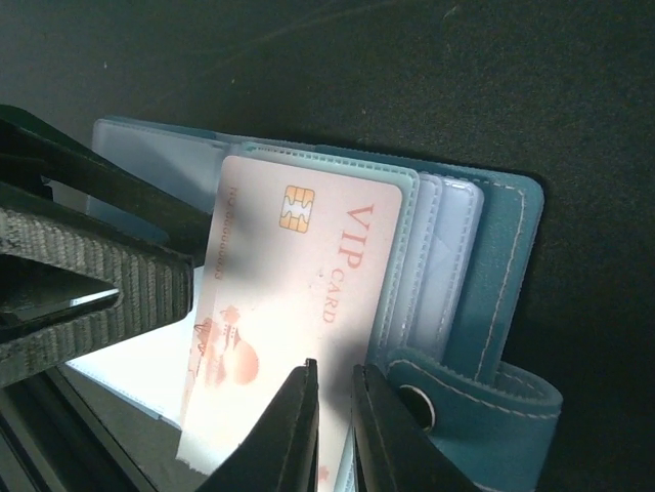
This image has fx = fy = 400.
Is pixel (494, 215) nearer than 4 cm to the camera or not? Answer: no
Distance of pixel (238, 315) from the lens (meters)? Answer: about 0.111 m
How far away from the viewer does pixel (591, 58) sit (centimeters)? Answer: about 8.3 cm
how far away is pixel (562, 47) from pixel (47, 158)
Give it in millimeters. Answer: about 137 mm
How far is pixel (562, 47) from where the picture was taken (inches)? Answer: about 3.4 in
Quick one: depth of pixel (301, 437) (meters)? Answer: about 0.066 m
